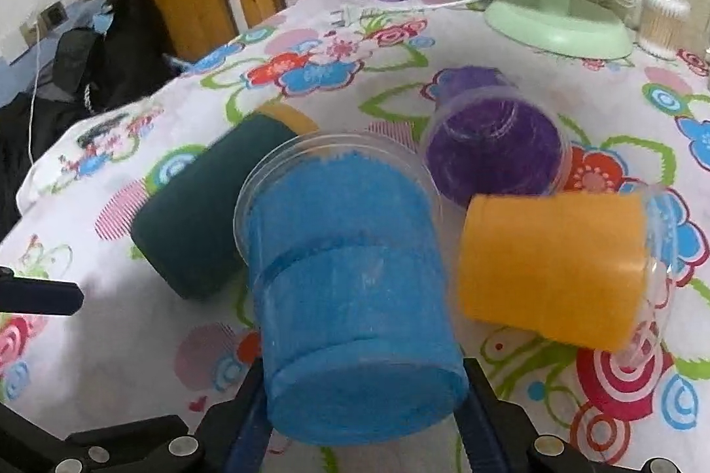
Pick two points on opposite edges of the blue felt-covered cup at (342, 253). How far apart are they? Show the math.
True size ≈ 9.5 cm
Endpoints: (322, 137), (375, 442)
Size in the image = √((375 - 322)² + (442 - 137)²) = 310 px
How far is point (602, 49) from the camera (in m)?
0.315
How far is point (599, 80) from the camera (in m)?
0.293
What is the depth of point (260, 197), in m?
0.123
